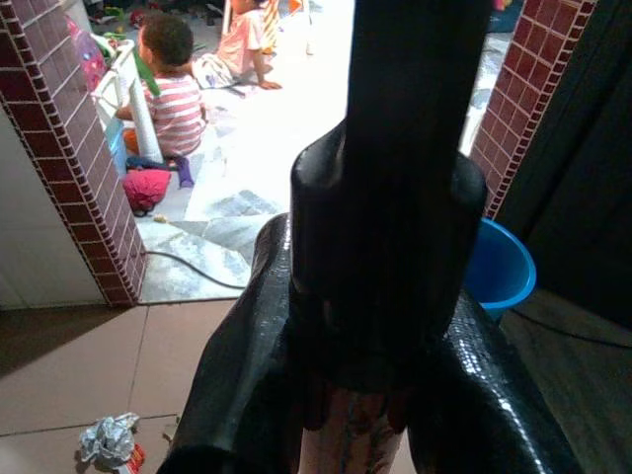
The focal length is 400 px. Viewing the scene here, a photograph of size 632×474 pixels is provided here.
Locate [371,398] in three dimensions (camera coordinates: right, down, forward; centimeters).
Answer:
(0.8, 2.6, 6.4)

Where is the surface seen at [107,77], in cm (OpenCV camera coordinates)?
(-52.6, -40.0, 99.2)

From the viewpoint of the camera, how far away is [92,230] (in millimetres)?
815

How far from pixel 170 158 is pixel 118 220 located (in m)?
0.60

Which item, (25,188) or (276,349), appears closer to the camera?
(276,349)

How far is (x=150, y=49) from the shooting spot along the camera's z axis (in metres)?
1.26

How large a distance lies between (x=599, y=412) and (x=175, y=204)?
1.22m

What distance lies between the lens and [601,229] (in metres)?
0.91

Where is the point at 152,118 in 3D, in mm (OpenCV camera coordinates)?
(-558, -403, 1341)

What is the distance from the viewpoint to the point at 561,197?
934 millimetres

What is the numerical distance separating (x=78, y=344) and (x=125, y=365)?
0.432 feet

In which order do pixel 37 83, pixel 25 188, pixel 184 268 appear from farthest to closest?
1. pixel 184 268
2. pixel 25 188
3. pixel 37 83

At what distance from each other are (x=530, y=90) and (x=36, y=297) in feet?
3.92

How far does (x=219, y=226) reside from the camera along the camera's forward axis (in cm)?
121.4

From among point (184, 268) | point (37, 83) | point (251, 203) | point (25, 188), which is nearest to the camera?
point (37, 83)

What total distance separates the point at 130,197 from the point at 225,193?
287 mm

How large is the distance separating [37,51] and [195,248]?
62.9cm

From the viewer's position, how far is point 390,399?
65mm

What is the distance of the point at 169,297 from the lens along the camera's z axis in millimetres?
1011

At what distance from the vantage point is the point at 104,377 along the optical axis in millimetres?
855

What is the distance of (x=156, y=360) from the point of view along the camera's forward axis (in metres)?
0.89

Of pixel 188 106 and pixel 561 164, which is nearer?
pixel 561 164

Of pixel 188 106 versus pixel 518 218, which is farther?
pixel 188 106
